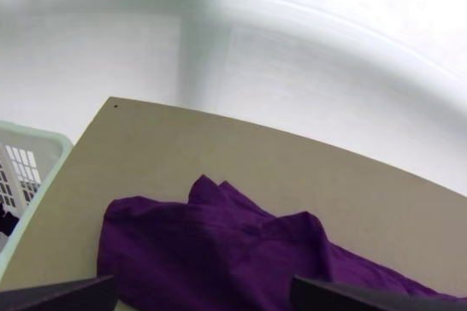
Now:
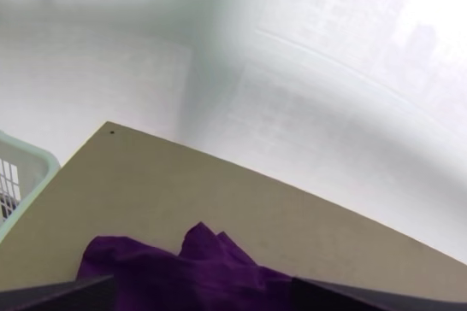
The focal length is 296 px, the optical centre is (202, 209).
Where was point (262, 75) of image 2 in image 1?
[249, 34]
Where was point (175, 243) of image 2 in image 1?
[183, 195]
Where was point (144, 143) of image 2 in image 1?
[148, 110]
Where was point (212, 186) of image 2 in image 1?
[215, 142]
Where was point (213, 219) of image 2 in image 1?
[218, 171]
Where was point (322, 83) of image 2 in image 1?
[307, 34]
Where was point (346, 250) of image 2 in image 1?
[348, 190]
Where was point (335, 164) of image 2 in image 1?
[332, 109]
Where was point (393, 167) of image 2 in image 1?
[390, 107]
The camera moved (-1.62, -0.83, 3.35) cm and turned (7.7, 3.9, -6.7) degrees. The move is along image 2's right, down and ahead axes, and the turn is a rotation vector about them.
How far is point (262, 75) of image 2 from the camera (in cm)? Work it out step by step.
Same point in image 1: (249, 34)
Lens distortion: too large to triangulate
Depth by eye ≈ 41.2 cm
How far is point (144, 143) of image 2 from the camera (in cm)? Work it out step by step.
Same point in image 1: (148, 110)
Lens distortion: too large to triangulate
Depth by eye ≈ 43.7 cm
